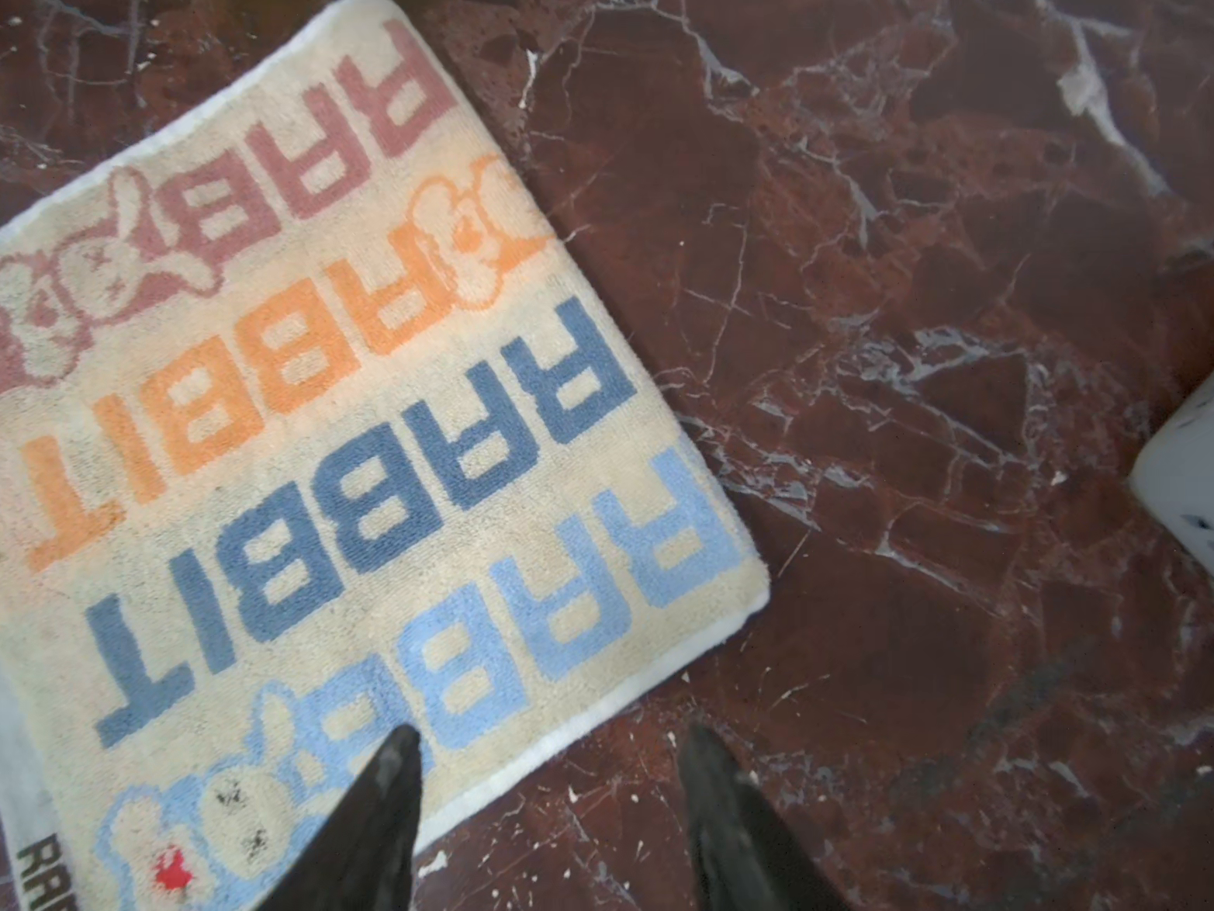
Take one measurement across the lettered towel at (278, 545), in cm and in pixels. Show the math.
Physical size ~ 26.9 cm
Edges: (62, 190), (450, 826)
Apparent size = sqrt((450 - 62)**2 + (826 - 190)**2) = 745 px
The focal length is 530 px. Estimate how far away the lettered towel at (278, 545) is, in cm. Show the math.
Distance = focal length * physical size / apparent size = 530 * 26.9 / 745 = 19.1 cm
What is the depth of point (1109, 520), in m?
0.198
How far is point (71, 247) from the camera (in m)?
0.207
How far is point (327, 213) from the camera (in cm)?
21.1
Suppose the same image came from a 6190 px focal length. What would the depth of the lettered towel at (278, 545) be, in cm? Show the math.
Distance = focal length * physical size / apparent size = 6190 * 26.9 / 745 = 223.5 cm
